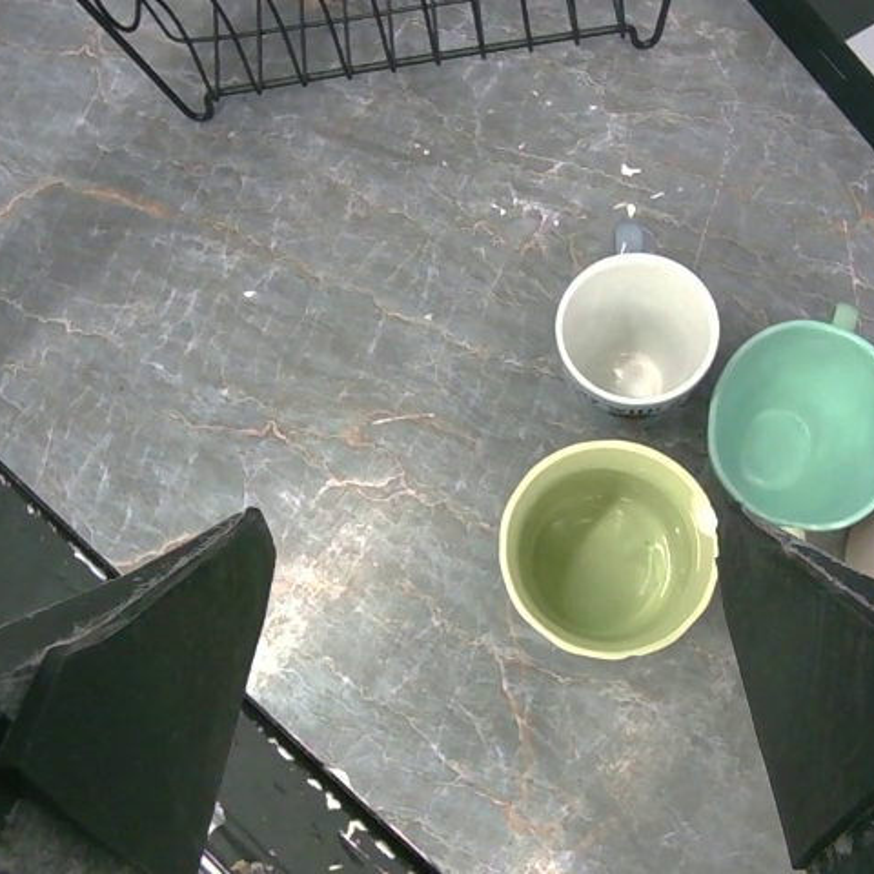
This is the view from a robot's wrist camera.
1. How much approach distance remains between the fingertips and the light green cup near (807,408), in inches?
7.0
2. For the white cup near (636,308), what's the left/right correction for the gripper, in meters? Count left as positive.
-0.066
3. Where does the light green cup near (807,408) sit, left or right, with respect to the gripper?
right
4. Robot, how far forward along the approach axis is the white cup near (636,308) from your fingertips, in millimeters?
201
